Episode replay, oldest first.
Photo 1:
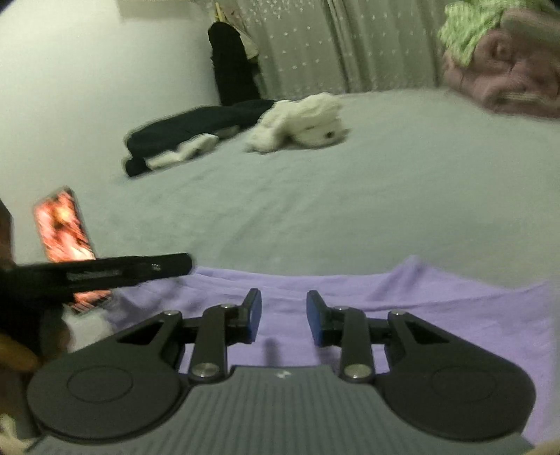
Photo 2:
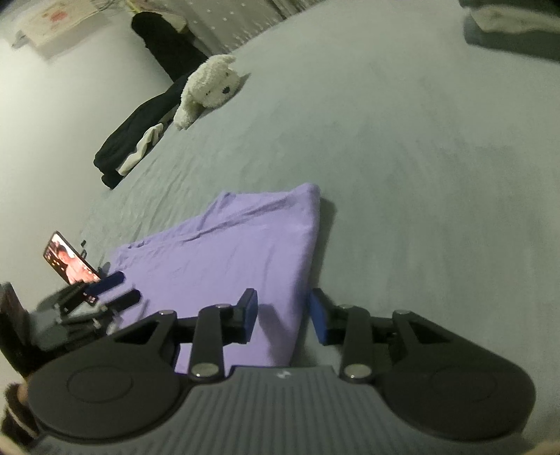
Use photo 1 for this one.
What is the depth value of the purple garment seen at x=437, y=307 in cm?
16.5
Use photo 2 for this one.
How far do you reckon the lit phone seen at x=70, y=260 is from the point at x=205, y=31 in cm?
253.8
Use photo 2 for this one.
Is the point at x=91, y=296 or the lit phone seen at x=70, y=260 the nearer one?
point at x=91, y=296
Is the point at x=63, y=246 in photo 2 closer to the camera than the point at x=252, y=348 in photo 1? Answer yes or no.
no
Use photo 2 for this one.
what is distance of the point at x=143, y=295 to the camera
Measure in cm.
27.6
